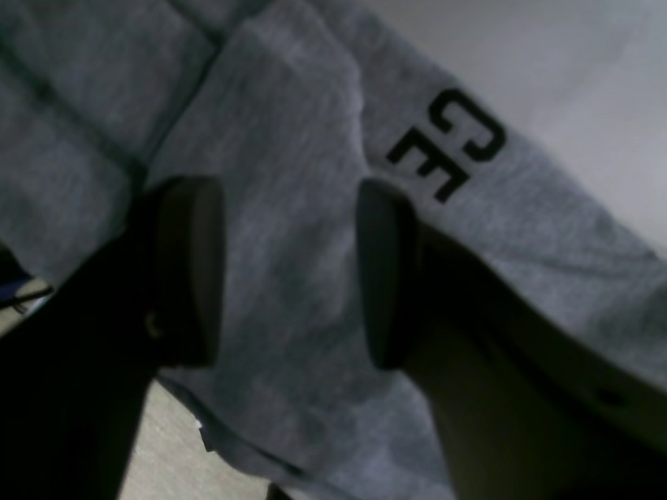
From this vantage point, how far off is pixel (347, 18)? Give it in millimetres. Roughly is fine. Tell me briefly.
Maybe 192 millimeters.
Depth of pixel (311, 202) from the viewer? Give it in millimetres. Roughly is fine. Answer in a sentence.
I'd say 194 millimeters.
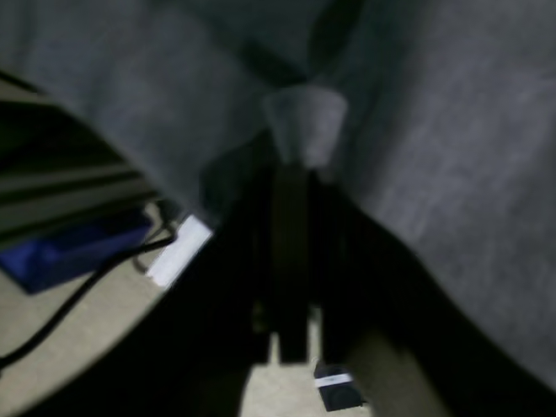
From this vantage point, how far off is pixel (499, 274)? Give it in millimetres. Roughly is fine. Tell me briefly.
Maybe 176 millimeters.
Depth of pixel (63, 41) from the viewer? Give it in millimetres. Roughly is fine. Answer in a sentence.
I'd say 195 millimeters.
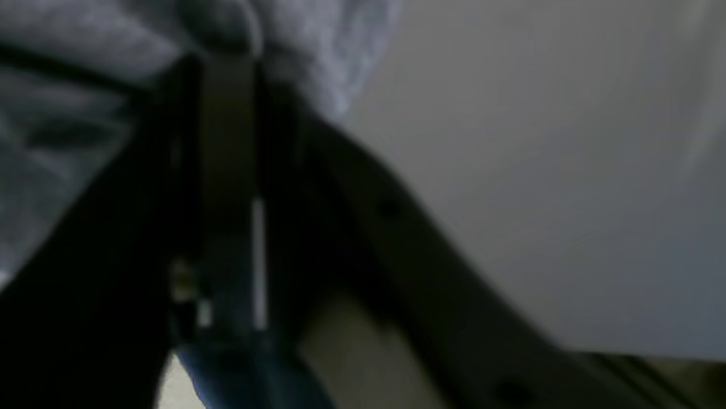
From this vantage point, how far off is pixel (477, 137)? Give it in millimetres. Roughly is fine. Tell me briefly.
Maybe 247 millimeters.
Depth of pixel (600, 84) from the viewer? Give it in millimetres. Roughly is fine. Answer in a sentence.
I'd say 266 millimeters.
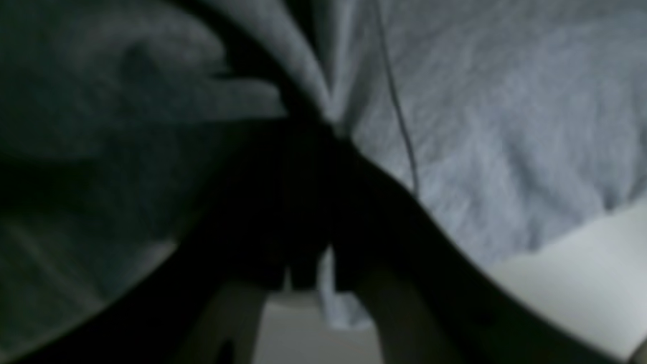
From this vantage point, how far off is pixel (4, 207)? Give it in millimetres. Roughly is fine. Tell me briefly.
Maybe 86 millimeters.
Depth of pixel (620, 261) from the viewer? Give it in millimetres. Roughly is fine. Answer in a sentence.
I'd say 284 millimeters.
